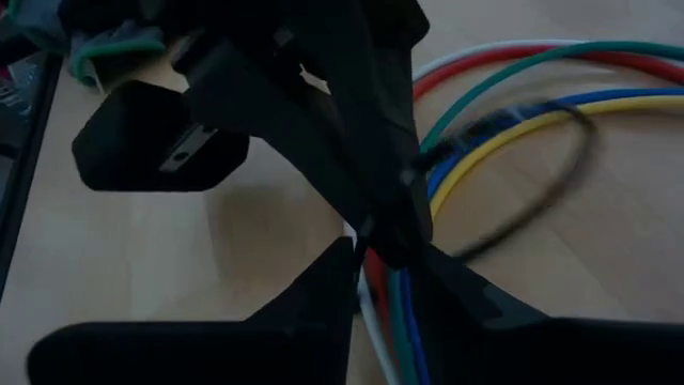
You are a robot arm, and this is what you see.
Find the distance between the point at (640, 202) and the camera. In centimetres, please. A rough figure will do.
14cm
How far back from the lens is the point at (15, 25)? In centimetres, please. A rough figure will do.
32cm
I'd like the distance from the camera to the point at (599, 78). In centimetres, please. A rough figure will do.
17cm
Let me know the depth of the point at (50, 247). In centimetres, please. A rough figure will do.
20cm
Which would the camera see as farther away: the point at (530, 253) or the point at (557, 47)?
The point at (557, 47)
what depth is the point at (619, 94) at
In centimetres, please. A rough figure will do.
16cm
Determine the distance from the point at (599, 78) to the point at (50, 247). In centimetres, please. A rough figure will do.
31cm
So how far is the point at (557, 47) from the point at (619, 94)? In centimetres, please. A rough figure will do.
4cm
